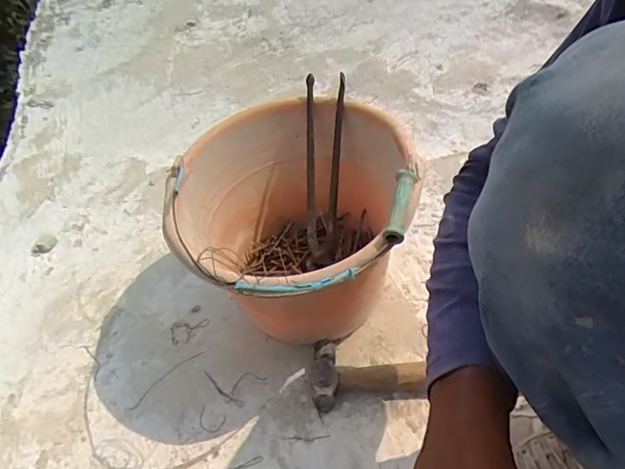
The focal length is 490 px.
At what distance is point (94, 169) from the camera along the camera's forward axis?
822 mm

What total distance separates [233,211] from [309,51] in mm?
600

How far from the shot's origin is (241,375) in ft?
1.880

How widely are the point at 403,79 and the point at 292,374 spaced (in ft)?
2.204

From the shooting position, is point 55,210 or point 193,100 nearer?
point 55,210

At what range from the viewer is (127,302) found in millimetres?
657

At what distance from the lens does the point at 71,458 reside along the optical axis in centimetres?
52.8

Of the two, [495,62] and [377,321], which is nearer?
[377,321]

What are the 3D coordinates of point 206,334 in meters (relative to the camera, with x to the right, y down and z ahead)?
(-0.134, 0.126, 0.620)

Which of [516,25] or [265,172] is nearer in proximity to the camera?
[265,172]

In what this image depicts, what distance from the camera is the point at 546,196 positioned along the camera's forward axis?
0.528 ft

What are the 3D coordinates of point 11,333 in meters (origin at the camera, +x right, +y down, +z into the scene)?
(-0.389, 0.128, 0.633)

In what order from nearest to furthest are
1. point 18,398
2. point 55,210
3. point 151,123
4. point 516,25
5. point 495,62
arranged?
1. point 18,398
2. point 55,210
3. point 151,123
4. point 495,62
5. point 516,25

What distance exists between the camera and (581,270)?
15.7 centimetres

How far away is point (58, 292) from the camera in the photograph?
2.212 ft

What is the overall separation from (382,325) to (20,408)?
1.429 ft

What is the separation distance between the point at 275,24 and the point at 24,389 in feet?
3.186

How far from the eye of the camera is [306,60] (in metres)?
1.052

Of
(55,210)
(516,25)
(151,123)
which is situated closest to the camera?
(55,210)

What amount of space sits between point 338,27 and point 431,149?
524 mm

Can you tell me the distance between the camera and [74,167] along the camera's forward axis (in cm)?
82.9

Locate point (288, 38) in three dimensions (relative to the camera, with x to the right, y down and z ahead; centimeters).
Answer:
(-5.7, -46.2, 115.8)

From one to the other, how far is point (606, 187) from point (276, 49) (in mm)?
1079
